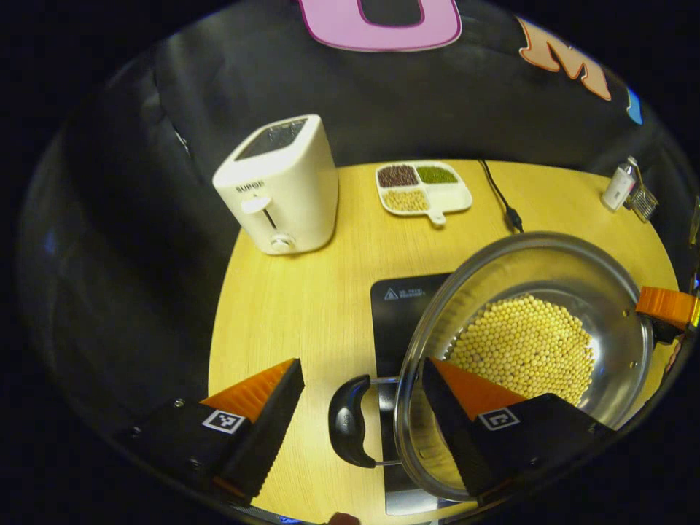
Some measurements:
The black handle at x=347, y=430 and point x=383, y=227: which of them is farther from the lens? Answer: point x=383, y=227
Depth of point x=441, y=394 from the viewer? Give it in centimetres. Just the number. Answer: 9.8
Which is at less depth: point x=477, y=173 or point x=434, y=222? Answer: point x=434, y=222
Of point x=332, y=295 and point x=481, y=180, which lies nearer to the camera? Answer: point x=332, y=295
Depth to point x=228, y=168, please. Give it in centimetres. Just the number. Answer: 25.7
